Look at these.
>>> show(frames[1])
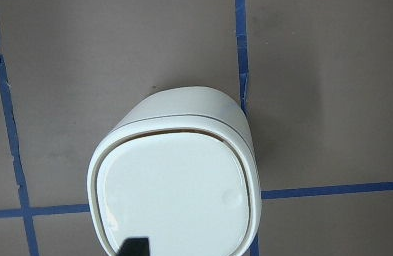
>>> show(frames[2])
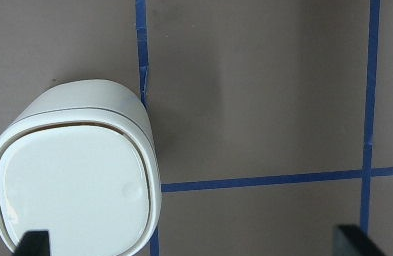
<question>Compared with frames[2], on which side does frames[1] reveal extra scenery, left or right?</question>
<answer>Left</answer>
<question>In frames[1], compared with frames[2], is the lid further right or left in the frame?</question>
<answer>Right</answer>
